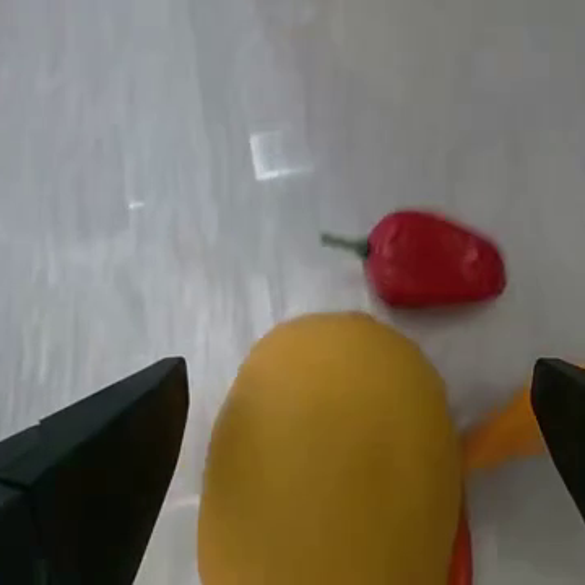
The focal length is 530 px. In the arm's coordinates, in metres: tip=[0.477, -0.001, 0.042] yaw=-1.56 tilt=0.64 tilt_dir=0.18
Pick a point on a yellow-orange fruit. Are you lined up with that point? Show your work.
Yellow-orange fruit: at (333, 463)
Where the gripper would land if it went straight down: (368, 389)
Offset right in the picture ≈ -0.006 m
Offset up in the picture ≈ -0.014 m
Picture right, in the arm's axes = (cos(yaw), sin(yaw)) = (cos(-1.56), sin(-1.56)) = (0.011, -1.000)
Picture up, in the arm's axes = (-sin(yaw), cos(yaw)) = (1.000, 0.011)
Move = offset right × picture right + offset up × picture up = -0.006 × (0.011, -1.000) + (-0.014) × (1.000, 0.011) = (-0.014, 0.006) m
New position = tip + move = (0.477, -0.001) + (-0.014, 0.006) = (0.463, 0.005) m
Length of the move = √((-0.014)² + 0.006²) = 0.015 m
Lined up (within 0.02 m)? 0.015 < 0.02, so yes
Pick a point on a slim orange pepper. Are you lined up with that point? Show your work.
Slim orange pepper: at (507, 434)
Where the gripper would land if it went straight down: (368, 389)
Offset right in the picture ≈ 0.034 m
Offset up in the picture ≈ -0.008 m
Picture right, in the arm's axes = (cos(yaw), sin(yaw)) = (cos(-1.56), sin(-1.56)) = (0.011, -1.000)
Picture up, in the arm's axes = (-sin(yaw), cos(yaw)) = (1.000, 0.011)
Move = offset right × picture right + offset up × picture up = 0.034 × (0.011, -1.000) + (-0.008) × (1.000, 0.011) = (-0.008, -0.034) m
New position = tip + move = (0.477, -0.001) + (-0.008, -0.034) = (0.469, -0.035) m
Length of the move = √((-0.008)² + (-0.034)²) = 0.035 m
Lined up (within 0.02 m)? 0.035 ≥ 0.02, so no
